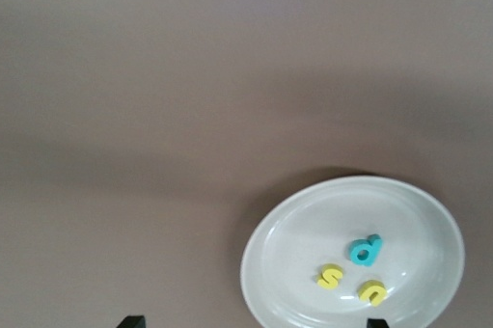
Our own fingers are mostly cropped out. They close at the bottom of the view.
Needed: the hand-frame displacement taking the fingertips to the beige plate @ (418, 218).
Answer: right: 130 millimetres / up: 16 millimetres / forward: 164 millimetres
